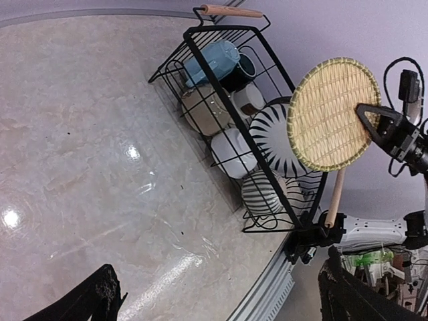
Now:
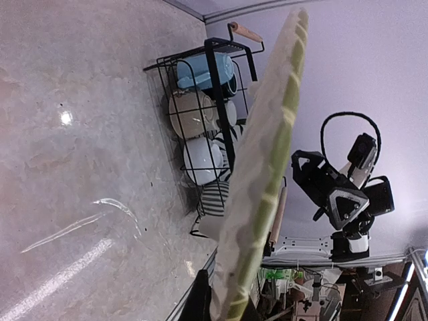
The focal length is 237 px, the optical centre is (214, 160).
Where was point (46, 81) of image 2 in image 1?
[51, 118]
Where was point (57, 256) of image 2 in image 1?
[83, 265]
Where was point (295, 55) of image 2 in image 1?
moved
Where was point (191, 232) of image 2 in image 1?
[244, 229]
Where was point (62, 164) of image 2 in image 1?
[78, 183]
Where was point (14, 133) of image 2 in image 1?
[30, 165]
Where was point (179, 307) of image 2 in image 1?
[240, 309]
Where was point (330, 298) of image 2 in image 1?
[424, 276]
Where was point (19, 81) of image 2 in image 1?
[27, 124]
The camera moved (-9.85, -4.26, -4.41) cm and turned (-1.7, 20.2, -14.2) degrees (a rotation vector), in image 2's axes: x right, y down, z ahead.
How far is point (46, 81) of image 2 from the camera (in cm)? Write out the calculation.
Same point in image 1: (51, 118)
Lens distortion: too large to triangulate
Estimated depth ≈ 24.1 cm
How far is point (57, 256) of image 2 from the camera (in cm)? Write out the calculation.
Same point in image 1: (83, 265)
Lens distortion: too large to triangulate
Estimated depth ≈ 23.9 cm
